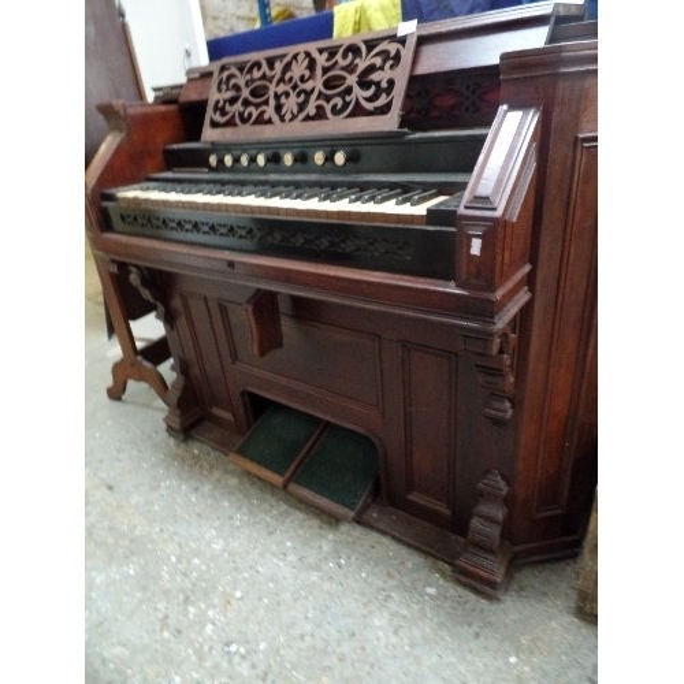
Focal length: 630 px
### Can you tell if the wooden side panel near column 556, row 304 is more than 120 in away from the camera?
Nope

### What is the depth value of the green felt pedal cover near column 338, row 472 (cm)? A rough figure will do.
171 cm

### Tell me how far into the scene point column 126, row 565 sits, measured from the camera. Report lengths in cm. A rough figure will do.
160 cm

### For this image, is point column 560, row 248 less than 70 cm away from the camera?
Nope

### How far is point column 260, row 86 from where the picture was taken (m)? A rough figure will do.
1.54 m

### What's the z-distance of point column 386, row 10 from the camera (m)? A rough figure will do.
1.64 m

